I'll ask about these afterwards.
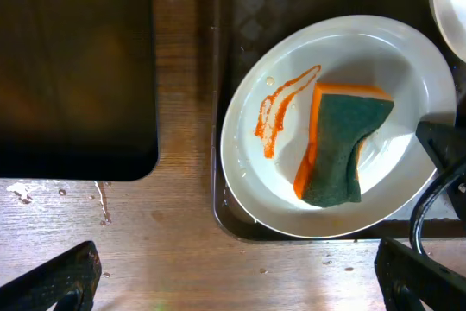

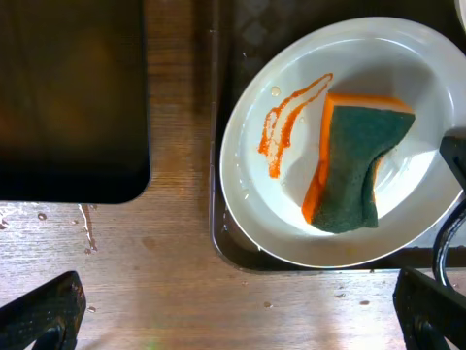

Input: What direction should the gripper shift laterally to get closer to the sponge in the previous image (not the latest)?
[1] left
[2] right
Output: 2
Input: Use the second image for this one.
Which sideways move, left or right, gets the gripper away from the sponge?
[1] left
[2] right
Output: 1
